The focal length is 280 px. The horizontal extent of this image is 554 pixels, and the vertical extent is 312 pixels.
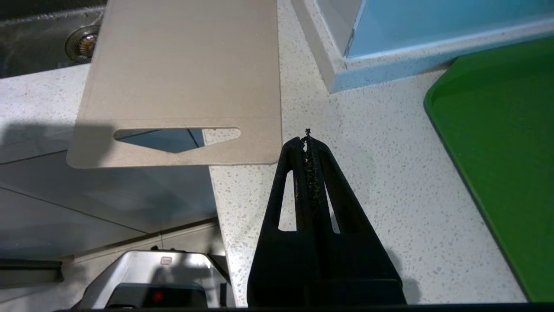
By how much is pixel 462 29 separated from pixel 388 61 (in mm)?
105

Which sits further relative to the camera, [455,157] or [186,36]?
[186,36]

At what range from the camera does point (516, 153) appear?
0.368 m

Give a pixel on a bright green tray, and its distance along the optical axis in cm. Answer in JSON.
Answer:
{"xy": [502, 147], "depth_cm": 37.1}

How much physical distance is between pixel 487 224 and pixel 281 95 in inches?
11.97

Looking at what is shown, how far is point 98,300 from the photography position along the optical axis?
0.870m

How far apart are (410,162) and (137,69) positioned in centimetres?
39.3

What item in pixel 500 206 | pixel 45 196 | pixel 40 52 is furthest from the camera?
pixel 40 52

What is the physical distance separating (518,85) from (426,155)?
197mm

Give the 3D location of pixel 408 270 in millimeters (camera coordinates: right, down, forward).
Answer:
(146, 126, 311)

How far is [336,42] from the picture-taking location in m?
0.357

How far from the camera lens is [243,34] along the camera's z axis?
420 millimetres

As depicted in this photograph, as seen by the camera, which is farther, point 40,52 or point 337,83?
point 40,52

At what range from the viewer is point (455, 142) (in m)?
0.371

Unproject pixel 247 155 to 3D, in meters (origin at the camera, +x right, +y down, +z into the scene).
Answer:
(-0.038, -0.003, 0.350)

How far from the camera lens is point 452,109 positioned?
15.30 inches

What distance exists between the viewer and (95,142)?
34.8 centimetres

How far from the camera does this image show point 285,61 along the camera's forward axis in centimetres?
40.7
